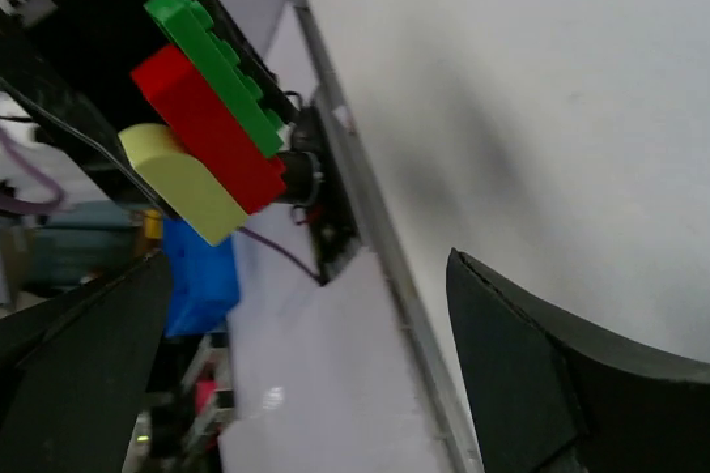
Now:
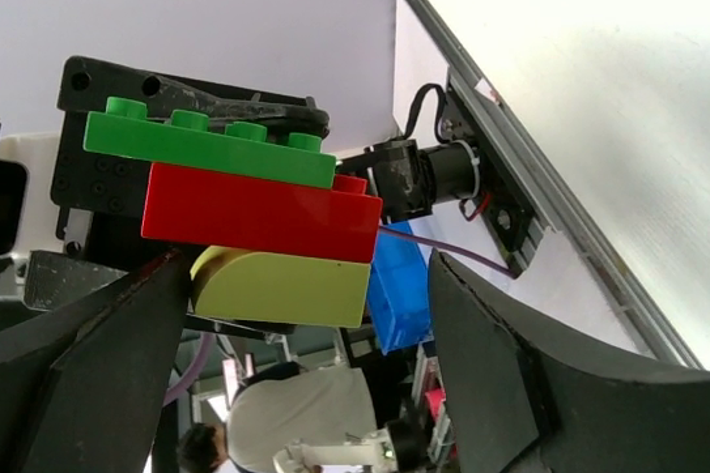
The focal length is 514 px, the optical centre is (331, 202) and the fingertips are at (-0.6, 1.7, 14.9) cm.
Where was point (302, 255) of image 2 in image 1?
[221, 183]
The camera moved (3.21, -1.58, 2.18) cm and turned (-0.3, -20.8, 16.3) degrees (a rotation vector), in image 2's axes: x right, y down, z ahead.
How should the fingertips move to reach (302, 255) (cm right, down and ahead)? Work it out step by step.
Same point in image 1: (221, 183)
Lens distortion: small
With the camera's turn undone = (221, 183) rotated by (0.3, 20.8, -16.3) degrees = (406, 185)
Parallax in x = 406 - 302 = 104 px
Pixels from centre = 406 - 331 = 75 px
Depth = (focal length · move right - pixels from centre · move ahead) / parallax = (514 · 3.21 - 75 · 2.18) / 104 = (1649.94 - 163.5) / 104 = 1486.44 / 104 = 14.3 cm
Right of the camera = (x - centre x) · depth / focal length = (302 - 331) · 14.3 / 514 = -0.8 cm
Down from the camera = (y - centre y) · depth / focal length = (255 - 202) · 14.3 / 514 = 1.5 cm
From the fingertips = (right, down, depth) - fingertips = (-0.8, 1.5, 14.3) - (-0.6, 1.7, 14.9) = (-0.2, -0.2, -0.6) cm
Between the fingers? yes
